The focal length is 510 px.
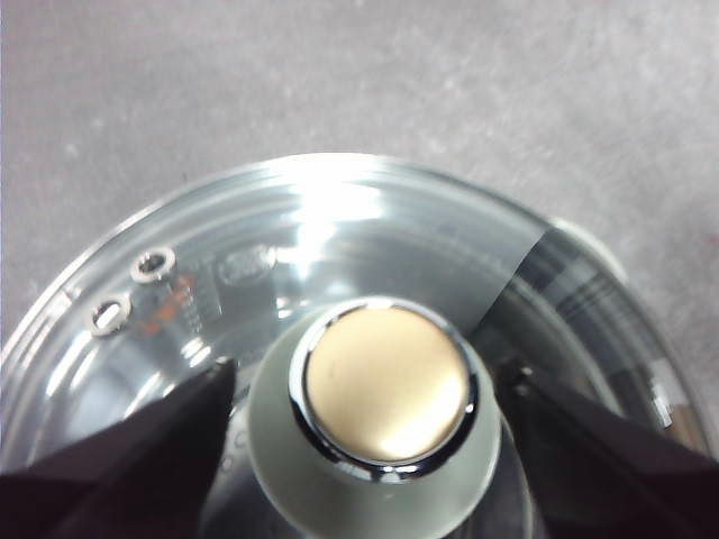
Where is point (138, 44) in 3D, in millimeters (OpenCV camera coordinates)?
(-209, -206, 467)

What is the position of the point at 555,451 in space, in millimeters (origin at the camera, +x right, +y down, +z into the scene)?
(38, 37, 103)

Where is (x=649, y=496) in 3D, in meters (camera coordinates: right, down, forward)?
(0.041, 0.033, 0.075)

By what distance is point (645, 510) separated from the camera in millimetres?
76

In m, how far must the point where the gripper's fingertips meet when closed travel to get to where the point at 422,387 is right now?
0.015

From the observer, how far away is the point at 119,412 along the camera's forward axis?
0.649 ft

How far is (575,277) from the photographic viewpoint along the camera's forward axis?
22.8 centimetres

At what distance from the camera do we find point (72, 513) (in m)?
0.070

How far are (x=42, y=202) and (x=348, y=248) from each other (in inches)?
10.42

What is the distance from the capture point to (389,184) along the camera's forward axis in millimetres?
242

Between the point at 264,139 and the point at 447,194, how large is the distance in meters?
0.228

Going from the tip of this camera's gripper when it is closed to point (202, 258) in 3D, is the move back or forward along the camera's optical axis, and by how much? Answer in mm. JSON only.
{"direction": "forward", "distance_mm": 83}

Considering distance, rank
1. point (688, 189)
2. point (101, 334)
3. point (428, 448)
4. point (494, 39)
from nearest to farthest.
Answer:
point (428, 448)
point (101, 334)
point (688, 189)
point (494, 39)

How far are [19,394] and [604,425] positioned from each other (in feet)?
0.585

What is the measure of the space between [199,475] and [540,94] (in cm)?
48.3

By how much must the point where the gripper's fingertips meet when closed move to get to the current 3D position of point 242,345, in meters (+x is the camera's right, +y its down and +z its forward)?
(-0.057, 0.007, 0.098)

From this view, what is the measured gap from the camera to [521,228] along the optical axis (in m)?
0.241

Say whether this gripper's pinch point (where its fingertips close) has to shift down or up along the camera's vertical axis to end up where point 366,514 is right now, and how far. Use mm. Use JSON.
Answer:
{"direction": "down", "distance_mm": 36}

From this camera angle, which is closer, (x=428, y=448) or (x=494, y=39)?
(x=428, y=448)

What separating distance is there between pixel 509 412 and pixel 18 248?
356 mm

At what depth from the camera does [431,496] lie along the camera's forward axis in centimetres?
13.3

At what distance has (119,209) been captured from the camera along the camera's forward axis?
1.220 ft

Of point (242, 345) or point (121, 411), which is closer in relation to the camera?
point (121, 411)

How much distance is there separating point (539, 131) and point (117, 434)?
452mm

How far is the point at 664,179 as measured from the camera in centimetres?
45.0

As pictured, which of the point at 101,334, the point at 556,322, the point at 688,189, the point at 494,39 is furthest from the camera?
the point at 494,39

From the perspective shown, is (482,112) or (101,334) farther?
(482,112)
